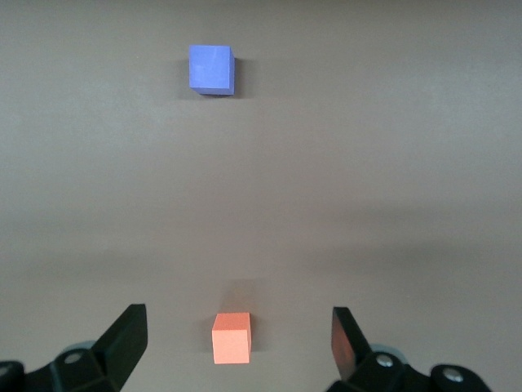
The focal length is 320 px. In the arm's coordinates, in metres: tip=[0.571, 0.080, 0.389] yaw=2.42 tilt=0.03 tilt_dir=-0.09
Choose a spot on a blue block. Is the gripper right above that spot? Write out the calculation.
Blue block: pixel (210, 63)
Where the gripper would land: (260, 201)
Error right in the picture: about -0.069 m
Error up in the picture: about 0.213 m
Picture right, in the arm's axes = (cos(yaw), sin(yaw)) = (cos(2.42), sin(2.42)) = (-0.751, 0.661)
Picture up, in the arm's axes = (-sin(yaw), cos(yaw)) = (-0.661, -0.751)
Move = error right * picture right + error up * picture up = -0.069 * (-0.751, 0.661) + 0.213 * (-0.661, -0.751) = (-0.089, -0.206) m
Goal = tip + move = (0.571, 0.080) + (-0.089, -0.206) = (0.482, -0.126) m
Length of the move = sqrt((-0.089)^2 + (-0.206)^2) = 0.224 m
Lined up (within 0.02 m)? 0.224 >= 0.02, so no
